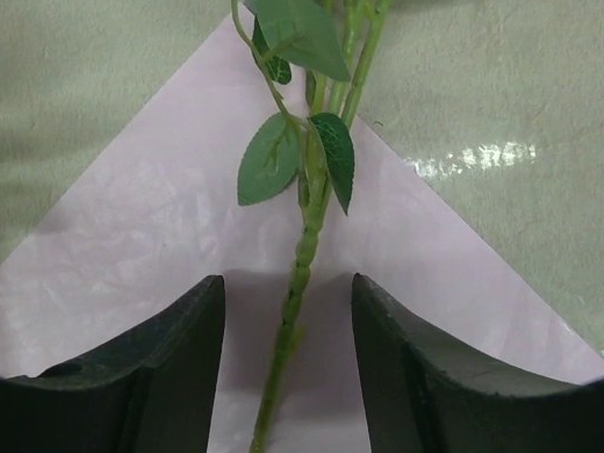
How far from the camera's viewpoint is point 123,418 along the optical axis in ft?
0.199

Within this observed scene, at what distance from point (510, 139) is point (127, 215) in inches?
5.07

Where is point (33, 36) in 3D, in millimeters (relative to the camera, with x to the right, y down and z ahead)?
(-91, -64, 151)

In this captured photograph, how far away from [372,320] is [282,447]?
2.79 inches

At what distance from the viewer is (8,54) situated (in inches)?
5.97

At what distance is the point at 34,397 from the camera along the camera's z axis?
4.2cm

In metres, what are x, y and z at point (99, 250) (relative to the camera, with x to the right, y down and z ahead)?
(-0.069, 0.008, 0.154)

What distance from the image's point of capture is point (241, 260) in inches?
6.00

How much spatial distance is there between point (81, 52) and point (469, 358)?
14.9cm

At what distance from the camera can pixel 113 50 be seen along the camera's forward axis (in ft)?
0.494

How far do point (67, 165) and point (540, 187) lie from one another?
0.157 metres

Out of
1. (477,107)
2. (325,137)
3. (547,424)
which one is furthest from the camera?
(477,107)

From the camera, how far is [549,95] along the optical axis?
14.8 cm

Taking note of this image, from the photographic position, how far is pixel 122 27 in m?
0.150

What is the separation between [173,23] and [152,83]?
2.1 centimetres

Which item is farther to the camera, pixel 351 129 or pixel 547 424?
pixel 351 129

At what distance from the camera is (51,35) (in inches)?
5.95

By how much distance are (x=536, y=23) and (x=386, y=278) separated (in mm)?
94

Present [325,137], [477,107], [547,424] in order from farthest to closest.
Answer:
[477,107] > [325,137] > [547,424]

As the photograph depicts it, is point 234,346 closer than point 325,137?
No

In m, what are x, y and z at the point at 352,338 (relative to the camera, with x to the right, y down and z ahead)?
(0.017, 0.037, 0.152)

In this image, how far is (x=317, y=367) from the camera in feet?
0.502
